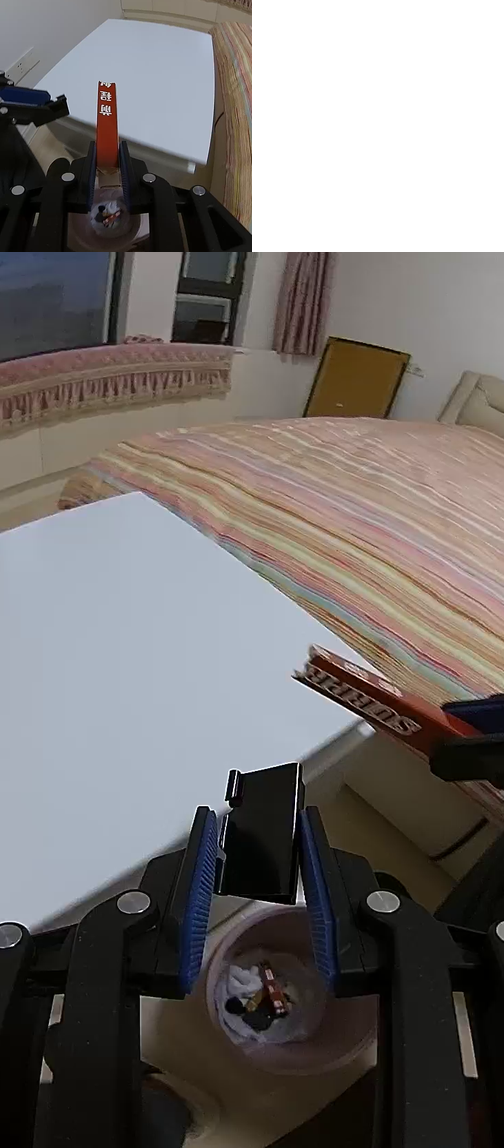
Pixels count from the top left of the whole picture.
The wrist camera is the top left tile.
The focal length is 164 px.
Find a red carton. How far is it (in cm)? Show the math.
Location: (106, 119)
Opposite edges: (96, 127), (117, 127)
Size in pixels = 117 - 96 = 21 px
Real size: about 1.6 cm
Depth = focal length * real size / size in pixels = 164 * 1.6 / 21 = 12.5 cm
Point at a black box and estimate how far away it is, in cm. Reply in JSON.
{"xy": [60, 110], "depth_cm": 15.4}
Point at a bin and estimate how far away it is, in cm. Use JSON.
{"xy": [106, 231], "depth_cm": 47.5}
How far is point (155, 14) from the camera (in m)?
1.50
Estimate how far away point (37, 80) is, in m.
0.81
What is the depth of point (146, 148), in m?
0.24
